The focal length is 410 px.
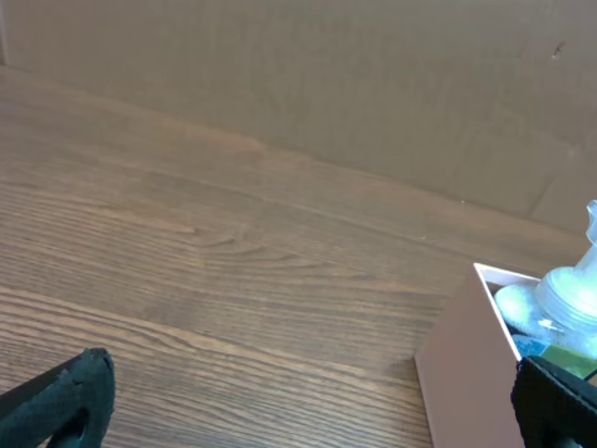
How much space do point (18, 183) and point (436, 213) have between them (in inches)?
19.29

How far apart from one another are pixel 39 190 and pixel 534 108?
0.605 meters

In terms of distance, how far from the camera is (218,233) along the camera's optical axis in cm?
40.4

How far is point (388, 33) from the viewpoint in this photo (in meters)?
0.517

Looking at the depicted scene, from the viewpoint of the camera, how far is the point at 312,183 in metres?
0.545

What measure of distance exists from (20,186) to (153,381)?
245 mm

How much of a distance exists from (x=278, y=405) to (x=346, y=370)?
0.207 ft

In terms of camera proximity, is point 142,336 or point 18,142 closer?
point 142,336

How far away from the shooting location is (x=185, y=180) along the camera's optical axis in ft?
1.536

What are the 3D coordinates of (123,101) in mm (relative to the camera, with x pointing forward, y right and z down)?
(599, -251, -177)

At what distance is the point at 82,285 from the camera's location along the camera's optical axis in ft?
1.017

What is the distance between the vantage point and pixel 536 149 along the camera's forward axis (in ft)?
1.905

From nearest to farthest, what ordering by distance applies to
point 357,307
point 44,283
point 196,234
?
point 44,283, point 357,307, point 196,234

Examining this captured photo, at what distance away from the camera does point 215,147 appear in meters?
0.555

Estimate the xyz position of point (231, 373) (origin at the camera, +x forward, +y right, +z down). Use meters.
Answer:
(0.281, -0.045, 0.102)

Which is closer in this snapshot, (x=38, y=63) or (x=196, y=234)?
(x=196, y=234)

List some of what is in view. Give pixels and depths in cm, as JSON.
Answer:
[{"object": "bottle", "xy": [578, 300], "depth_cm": 22.9}, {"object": "brown cardboard wall", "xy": [352, 73], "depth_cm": 54.8}]

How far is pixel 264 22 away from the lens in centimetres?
52.4
